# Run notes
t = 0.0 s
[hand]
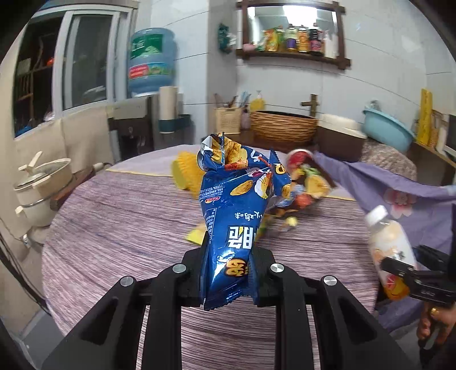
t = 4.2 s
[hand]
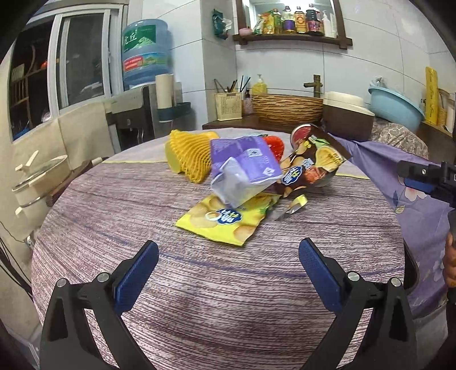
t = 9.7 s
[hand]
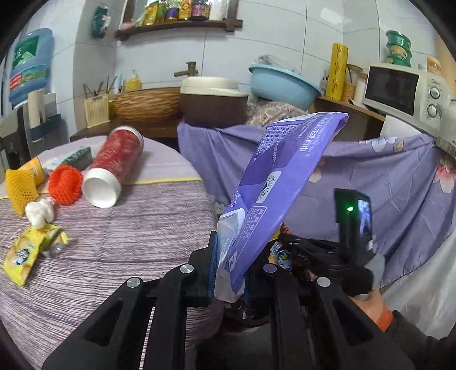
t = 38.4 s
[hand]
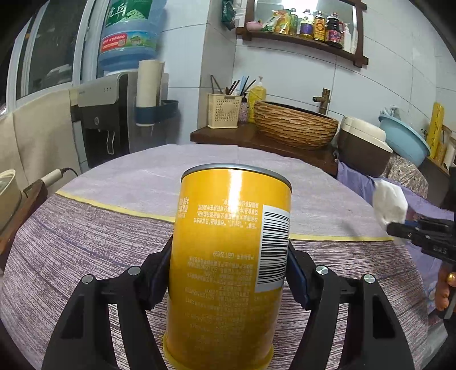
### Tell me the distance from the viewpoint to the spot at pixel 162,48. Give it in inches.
21.6 inches

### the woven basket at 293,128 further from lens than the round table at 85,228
yes

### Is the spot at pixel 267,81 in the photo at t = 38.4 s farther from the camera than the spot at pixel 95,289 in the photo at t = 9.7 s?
yes

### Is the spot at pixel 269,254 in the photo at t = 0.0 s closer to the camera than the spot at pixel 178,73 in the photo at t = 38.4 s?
yes

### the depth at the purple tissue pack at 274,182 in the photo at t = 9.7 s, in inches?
3.5 inches

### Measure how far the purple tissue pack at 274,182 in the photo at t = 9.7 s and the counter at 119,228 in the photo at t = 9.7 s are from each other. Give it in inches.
8.4 inches

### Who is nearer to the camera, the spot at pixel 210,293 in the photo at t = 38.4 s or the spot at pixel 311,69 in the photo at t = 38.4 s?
the spot at pixel 210,293 in the photo at t = 38.4 s

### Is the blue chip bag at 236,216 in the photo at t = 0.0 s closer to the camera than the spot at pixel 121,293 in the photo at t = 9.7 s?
no

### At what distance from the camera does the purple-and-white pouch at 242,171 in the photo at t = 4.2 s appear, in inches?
8.5 inches

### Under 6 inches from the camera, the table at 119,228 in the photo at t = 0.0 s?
no

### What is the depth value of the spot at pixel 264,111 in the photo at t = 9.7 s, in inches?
24.1 inches

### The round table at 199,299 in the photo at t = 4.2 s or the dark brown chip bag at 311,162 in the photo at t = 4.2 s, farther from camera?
the dark brown chip bag

